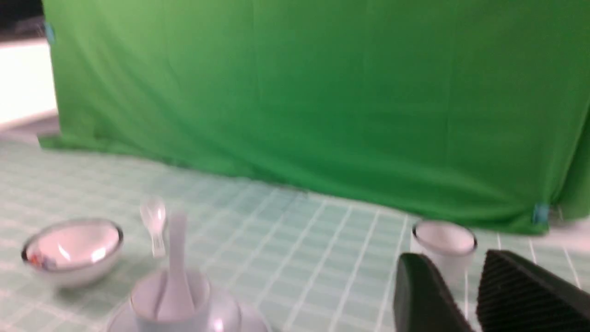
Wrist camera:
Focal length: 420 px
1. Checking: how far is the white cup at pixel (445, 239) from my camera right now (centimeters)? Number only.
53.6
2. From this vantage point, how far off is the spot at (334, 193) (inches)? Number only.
28.8
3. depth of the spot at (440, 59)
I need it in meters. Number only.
0.597
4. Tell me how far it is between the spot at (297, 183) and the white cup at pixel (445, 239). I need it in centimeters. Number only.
29.9
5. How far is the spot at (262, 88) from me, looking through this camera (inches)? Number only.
28.2
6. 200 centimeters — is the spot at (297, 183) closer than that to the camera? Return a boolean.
true
